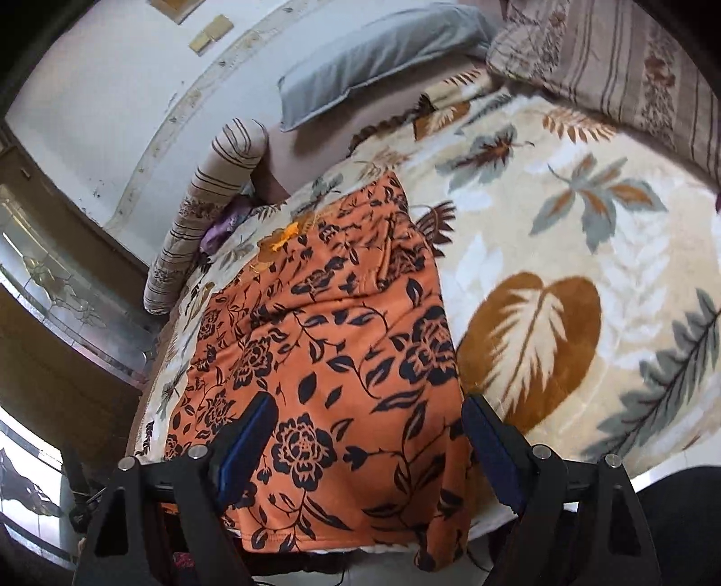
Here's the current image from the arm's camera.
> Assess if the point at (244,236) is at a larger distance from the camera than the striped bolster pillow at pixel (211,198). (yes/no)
Yes.
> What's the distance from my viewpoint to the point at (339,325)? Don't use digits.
Eleven inches.
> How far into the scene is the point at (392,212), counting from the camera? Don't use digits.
Fourteen inches.
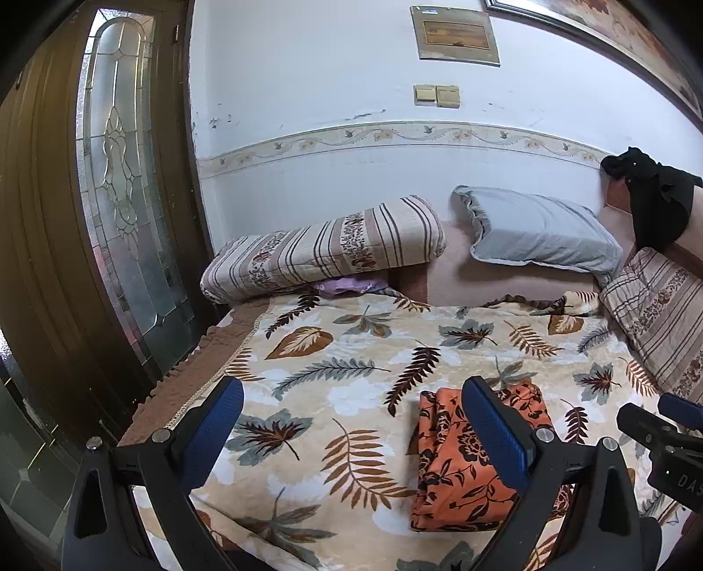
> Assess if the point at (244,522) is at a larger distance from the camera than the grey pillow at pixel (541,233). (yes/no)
No.
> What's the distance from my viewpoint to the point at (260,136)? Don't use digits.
Thirty-seven inches.
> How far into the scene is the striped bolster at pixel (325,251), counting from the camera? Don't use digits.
Twenty-seven inches.
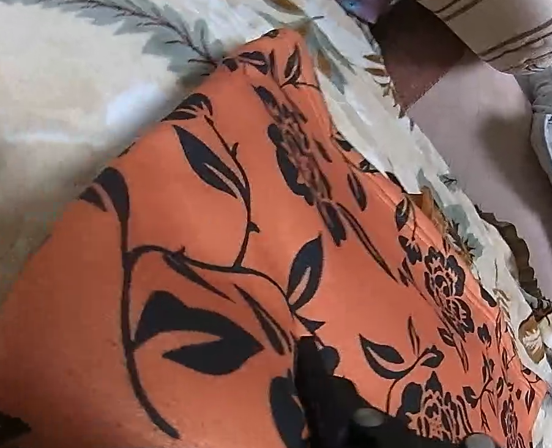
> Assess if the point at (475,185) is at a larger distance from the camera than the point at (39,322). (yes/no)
Yes.
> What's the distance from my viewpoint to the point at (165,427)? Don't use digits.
Two inches.
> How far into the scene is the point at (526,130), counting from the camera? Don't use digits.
Nineteen inches.
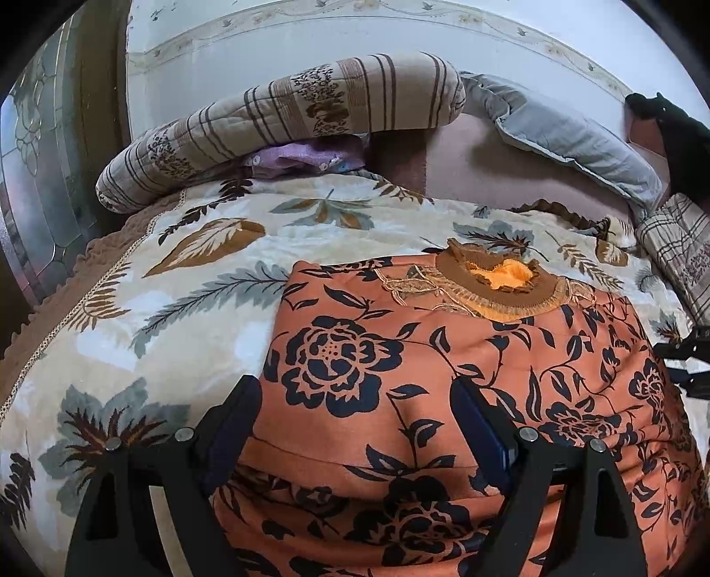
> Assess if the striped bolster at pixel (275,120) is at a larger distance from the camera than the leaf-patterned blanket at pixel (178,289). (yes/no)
Yes.
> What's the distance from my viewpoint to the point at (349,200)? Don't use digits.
Seventeen inches.
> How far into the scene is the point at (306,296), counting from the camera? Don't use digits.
Eight inches.
